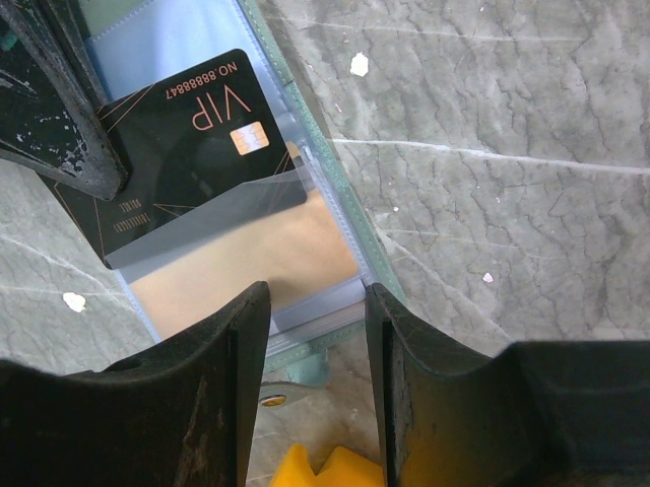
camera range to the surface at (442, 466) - 6.5 centimetres
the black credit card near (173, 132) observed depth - 13.0 centimetres
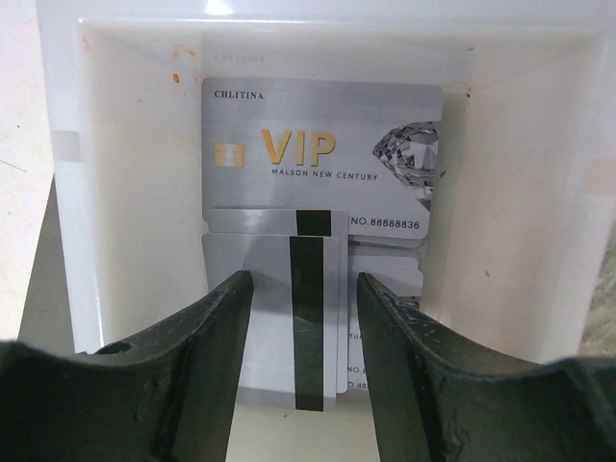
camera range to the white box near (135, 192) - 11.0 centimetres
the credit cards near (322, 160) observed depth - 13.6 centimetres
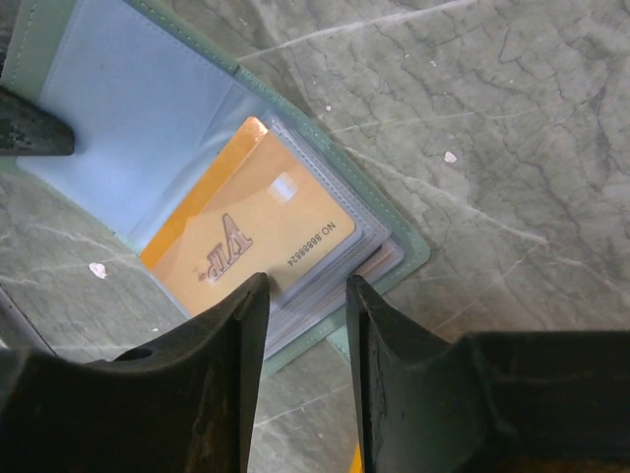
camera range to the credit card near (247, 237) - 15.2 centimetres
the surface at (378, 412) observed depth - 7.8 centimetres
